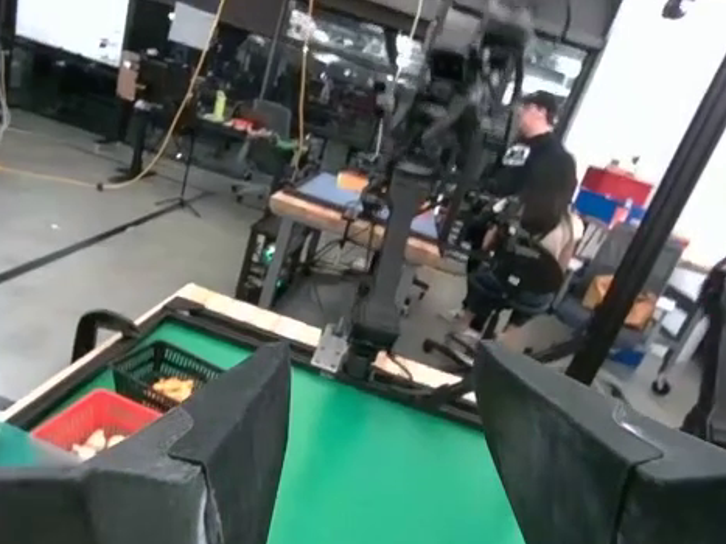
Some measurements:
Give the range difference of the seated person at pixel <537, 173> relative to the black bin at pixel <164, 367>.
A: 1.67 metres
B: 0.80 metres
A
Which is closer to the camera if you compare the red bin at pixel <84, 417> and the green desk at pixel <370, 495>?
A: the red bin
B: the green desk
A
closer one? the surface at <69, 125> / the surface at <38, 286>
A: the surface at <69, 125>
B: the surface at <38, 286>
B
